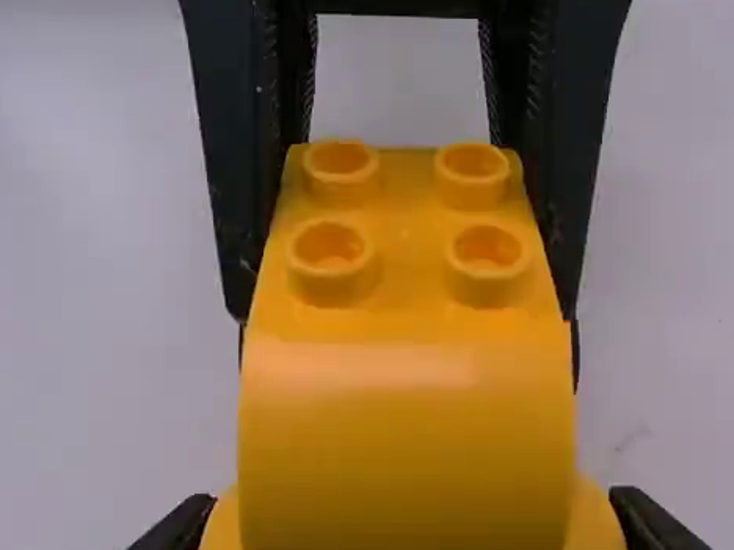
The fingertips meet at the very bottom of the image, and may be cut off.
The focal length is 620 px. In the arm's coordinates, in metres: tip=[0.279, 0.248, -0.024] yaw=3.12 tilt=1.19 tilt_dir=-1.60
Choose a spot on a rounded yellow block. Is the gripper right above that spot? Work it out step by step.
Rounded yellow block: at (406, 444)
Where the gripper would land: (420, 527)
Offset right in the picture ≈ -0.002 m
Offset up in the picture ≈ -0.009 m, ignoring height (the point only appears above the landing spot because of the viewpoint)
Picture right, in the arm's axes = (cos(yaw), sin(yaw)) = (cos(3.12), sin(3.12)) = (-1.000, 0.022)
Picture up, in the arm's axes = (-sin(yaw), cos(yaw)) = (-0.022, -1.000)
Move = offset right × picture right + offset up × picture up = -0.002 × (-1.000, 0.022) + (-0.009) × (-0.022, -1.000) = (0.002, 0.009) m
New position = tip + move = (0.279, 0.248) + (0.002, 0.009) = (0.281, 0.257) m
Length of the move = √(0.002² + 0.009²) = 0.009 m
Lined up (within 0.02 m)? 0.009 < 0.02, so yes
